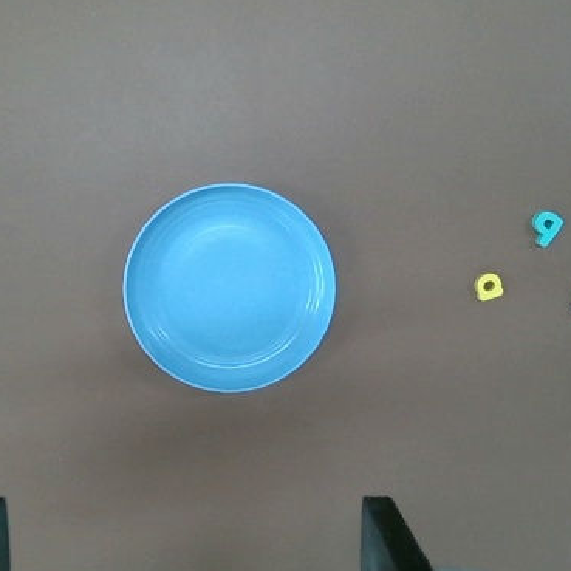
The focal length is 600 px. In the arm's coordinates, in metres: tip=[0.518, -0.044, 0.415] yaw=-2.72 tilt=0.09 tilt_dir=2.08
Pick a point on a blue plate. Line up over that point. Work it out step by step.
Blue plate: at (228, 276)
Spot straight below the gripper: (210, 272)
Error right in the picture ~ 0.018 m
Error up in the picture ~ -0.005 m
Picture right, in the arm's axes = (cos(yaw), sin(yaw)) = (cos(-2.72), sin(-2.72)) = (-0.912, -0.409)
Picture up, in the arm's axes = (-sin(yaw), cos(yaw)) = (0.409, -0.912)
Move = error right * picture right + error up * picture up = 0.018 * (-0.912, -0.409) + (-0.005) * (0.409, -0.912) = (-0.018, -0.003) m
Goal = tip + move = (0.518, -0.044) + (-0.018, -0.003) = (0.500, -0.047) m
Distance to move = sqrt((-0.018)**2 + (-0.003)**2) = 0.018 m
Lined up already (within 0.02 m)? 0.018 < 0.02, so yes
